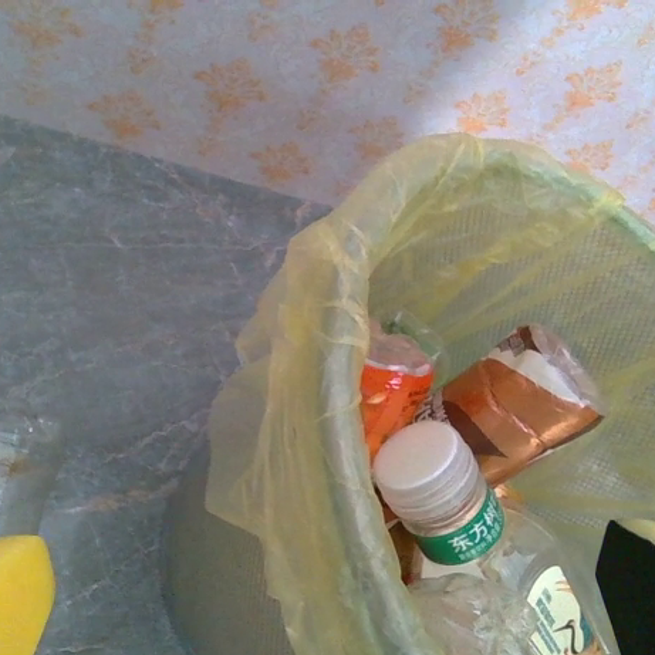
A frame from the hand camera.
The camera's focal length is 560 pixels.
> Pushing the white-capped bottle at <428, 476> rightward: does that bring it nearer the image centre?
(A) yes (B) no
(B)
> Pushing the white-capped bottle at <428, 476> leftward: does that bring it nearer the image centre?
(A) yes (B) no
(A)
